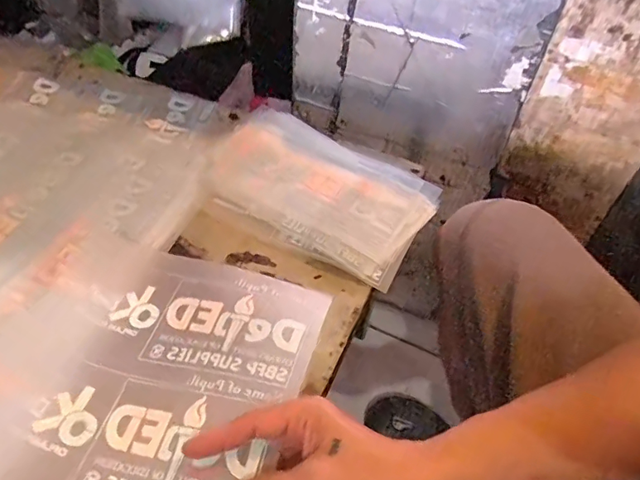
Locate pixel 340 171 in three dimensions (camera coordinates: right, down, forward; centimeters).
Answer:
(2.4, -8.0, 56.7)

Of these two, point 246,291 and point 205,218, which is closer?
point 246,291

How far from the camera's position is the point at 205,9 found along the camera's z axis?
0.986 m

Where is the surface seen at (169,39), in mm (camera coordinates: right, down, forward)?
(-330, -439, 1054)

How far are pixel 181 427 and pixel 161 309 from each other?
11.5 centimetres

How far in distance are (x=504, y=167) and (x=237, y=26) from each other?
2.128ft

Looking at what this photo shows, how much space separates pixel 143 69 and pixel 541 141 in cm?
82.2

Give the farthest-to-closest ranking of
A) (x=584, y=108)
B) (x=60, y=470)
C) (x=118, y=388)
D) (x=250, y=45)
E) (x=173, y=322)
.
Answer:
(x=250, y=45) → (x=584, y=108) → (x=173, y=322) → (x=118, y=388) → (x=60, y=470)

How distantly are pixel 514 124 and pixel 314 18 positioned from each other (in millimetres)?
286

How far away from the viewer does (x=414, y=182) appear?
0.572 metres

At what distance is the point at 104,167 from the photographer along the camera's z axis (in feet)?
1.911

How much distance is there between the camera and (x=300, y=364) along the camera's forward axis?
38.8 centimetres

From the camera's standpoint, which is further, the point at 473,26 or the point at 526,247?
the point at 473,26

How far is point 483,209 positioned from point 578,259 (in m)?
0.096

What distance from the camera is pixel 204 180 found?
1.885 feet

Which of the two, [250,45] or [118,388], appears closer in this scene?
[118,388]

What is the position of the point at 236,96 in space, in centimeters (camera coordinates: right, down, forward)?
(-19.7, -33.8, 113.3)

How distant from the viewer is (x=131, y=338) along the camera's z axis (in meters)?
0.410

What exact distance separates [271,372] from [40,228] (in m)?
0.333

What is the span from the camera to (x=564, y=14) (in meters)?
0.510

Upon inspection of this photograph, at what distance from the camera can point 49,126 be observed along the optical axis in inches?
25.01

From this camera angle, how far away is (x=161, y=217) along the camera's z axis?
1.770ft

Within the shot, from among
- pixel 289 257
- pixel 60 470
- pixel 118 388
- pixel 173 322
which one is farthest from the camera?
pixel 289 257
